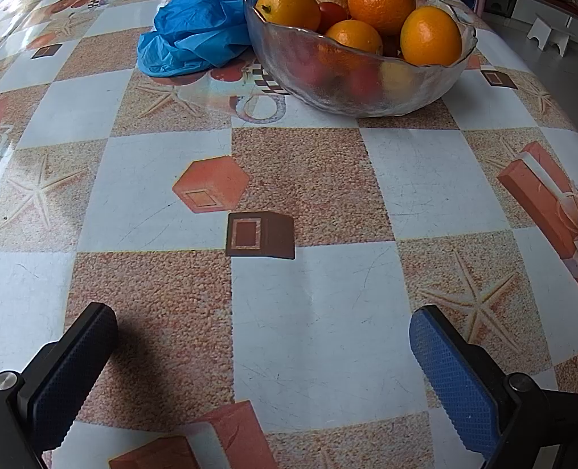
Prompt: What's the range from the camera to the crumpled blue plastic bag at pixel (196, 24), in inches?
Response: 6.9

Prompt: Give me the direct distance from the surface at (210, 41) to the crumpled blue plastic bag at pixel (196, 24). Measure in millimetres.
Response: 16

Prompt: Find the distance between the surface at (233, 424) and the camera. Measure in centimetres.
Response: 9.7

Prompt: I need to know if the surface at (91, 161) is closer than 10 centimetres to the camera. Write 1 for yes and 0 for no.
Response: 0

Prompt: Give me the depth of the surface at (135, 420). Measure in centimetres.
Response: 9.4

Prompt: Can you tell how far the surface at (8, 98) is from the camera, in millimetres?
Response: 174

